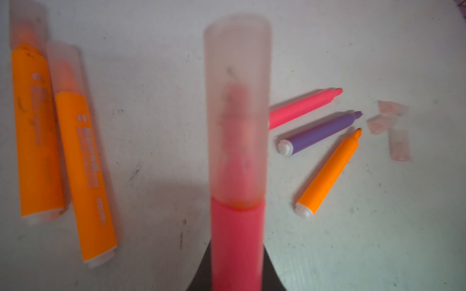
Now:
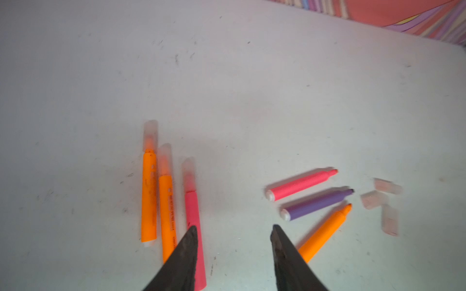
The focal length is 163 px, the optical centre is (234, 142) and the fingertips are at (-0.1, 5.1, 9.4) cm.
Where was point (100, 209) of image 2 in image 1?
out of view
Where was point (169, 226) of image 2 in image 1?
[86, 181]
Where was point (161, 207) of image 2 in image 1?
[65, 148]
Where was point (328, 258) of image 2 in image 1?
[339, 196]
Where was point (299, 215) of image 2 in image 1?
[302, 146]
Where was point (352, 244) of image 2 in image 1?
[363, 176]
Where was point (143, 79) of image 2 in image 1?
out of view
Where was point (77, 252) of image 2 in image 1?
out of view
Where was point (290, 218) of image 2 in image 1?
[292, 150]
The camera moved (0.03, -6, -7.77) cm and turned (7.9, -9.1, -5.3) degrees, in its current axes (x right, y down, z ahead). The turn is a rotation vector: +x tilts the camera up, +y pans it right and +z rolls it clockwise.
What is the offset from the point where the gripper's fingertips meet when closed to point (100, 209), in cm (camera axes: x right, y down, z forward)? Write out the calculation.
Same point in image 1: out of view, so can't triangulate
Depth ≈ 18.5 cm
Right of the camera ≈ -15.3 cm
Down from the camera ≈ 7.1 cm
From the fingertips = (right, down, depth) - fingertips = (-15.3, 7.1, 18.5) - (-0.1, 5.1, 9.4) = (-15.2, 2.0, 9.1) cm
Between the fingers? no
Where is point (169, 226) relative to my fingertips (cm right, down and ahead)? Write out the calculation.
Same point in image 1: (86, 181)
Lens distortion: small
Corrected for the turn = (86, 181) rotated by (-7.9, 9.1, 5.3) degrees = (120, 188)
Parallax in x = 120 - 169 = -49 px
Pixels from centre = 120 - 234 = -114 px
Depth = (focal length · move right - pixels from centre · move ahead) / parallax = (163 · 0.03 - (-114) · (-7.77)) / (-49) = (4.89 - 885.78) / (-49) = -880.89 / (-49) = 18.0 cm
Right of the camera ≈ -7.2 cm
Down from the camera ≈ 8.7 cm
From the fingertips = (right, down, depth) - fingertips = (-7.2, 8.7, 18.0) - (-0.1, 5.1, 9.4) = (-7.1, 3.6, 8.6) cm
Between the fingers? no
